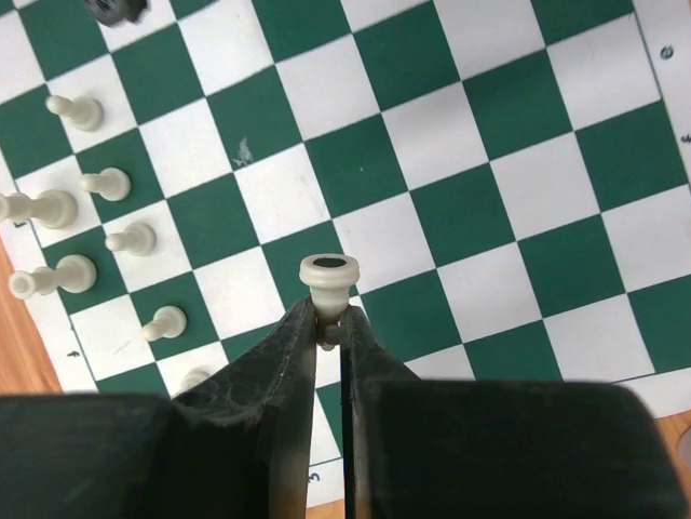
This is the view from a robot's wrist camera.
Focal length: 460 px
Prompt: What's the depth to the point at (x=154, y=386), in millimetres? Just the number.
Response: 237

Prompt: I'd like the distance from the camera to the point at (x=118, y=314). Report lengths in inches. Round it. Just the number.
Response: 9

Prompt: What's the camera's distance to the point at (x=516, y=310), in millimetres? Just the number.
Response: 208

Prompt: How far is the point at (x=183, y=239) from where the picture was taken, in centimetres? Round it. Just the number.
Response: 23

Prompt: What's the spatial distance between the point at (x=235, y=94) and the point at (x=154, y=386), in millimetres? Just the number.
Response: 151

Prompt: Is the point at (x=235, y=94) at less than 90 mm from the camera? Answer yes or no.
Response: No.

